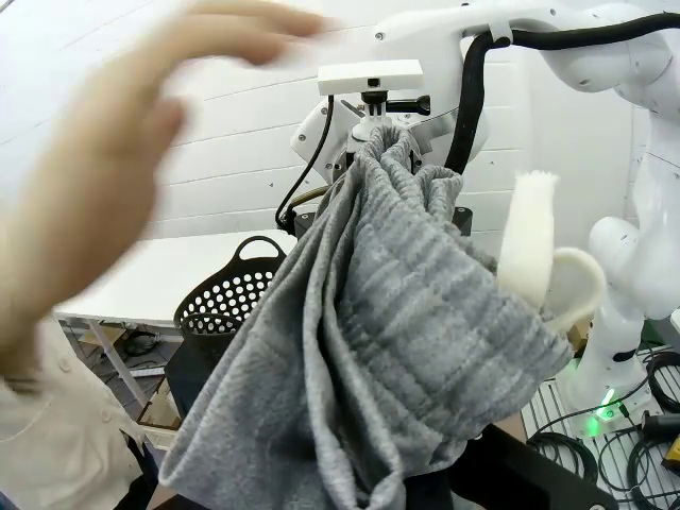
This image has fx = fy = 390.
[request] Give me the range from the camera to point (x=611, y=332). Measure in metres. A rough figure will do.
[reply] roughly 0.6m
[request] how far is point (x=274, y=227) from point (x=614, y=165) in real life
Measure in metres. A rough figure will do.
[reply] roughly 1.7m
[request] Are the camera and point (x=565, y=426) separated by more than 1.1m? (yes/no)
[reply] no
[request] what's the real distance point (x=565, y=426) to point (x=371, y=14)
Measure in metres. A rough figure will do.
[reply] roughly 1.6m
